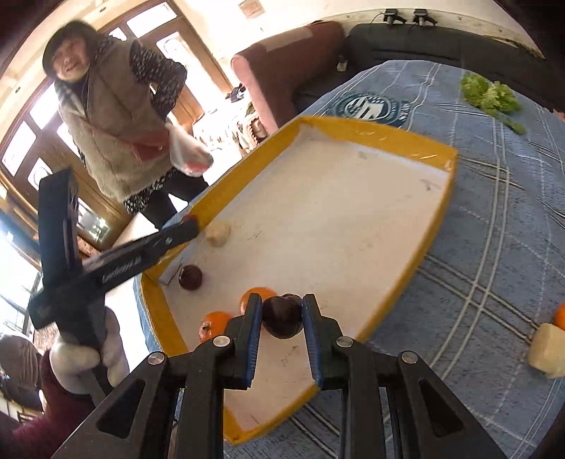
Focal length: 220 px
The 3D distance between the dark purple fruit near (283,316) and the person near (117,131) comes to 31 in.
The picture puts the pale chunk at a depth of 10 in.
